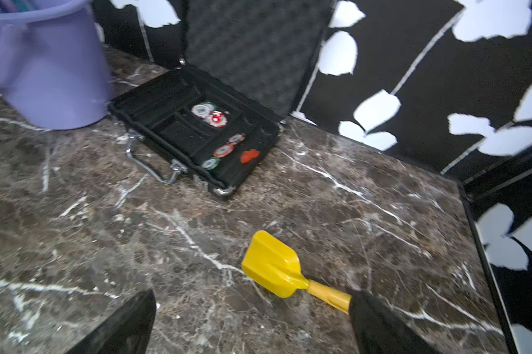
Operator: State whether the yellow scoop near (272, 264) appears left or right of the gripper.
Robot: Right.
Operator: How far is the yellow scoop near (272, 264) in front of your fingers, counting only the direction they point?
Robot: 0.15 m.
